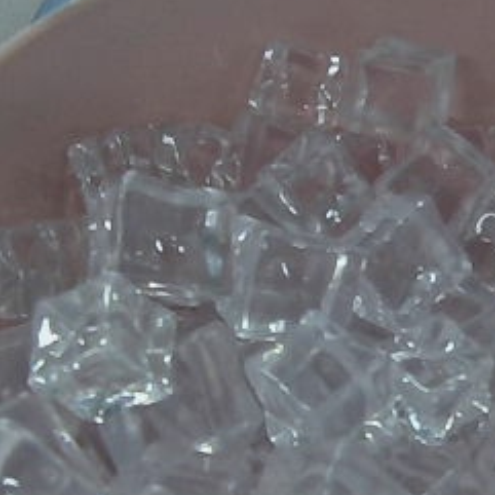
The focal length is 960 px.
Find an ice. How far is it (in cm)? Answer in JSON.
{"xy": [101, 339], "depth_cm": 16.6}
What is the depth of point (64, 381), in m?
0.162
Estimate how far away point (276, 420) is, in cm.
18.1
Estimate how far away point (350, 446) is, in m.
0.169
